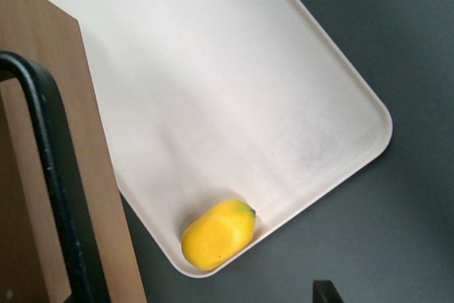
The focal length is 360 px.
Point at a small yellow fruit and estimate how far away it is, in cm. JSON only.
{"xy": [217, 235], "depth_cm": 33.5}
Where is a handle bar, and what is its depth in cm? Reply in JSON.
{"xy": [63, 191], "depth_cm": 11.5}
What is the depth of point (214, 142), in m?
0.377
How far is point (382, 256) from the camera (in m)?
0.353
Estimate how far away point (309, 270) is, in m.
0.367
